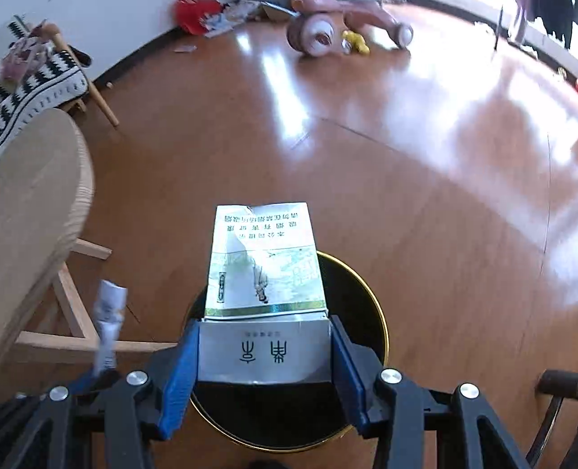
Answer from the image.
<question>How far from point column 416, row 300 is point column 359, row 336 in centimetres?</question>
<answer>Close to 28.3 centimeters.</answer>
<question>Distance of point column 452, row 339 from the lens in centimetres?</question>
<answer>Depth: 47.4 centimeters.</answer>
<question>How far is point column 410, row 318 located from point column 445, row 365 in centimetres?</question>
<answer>Roughly 13.2 centimeters in a straight line.</answer>
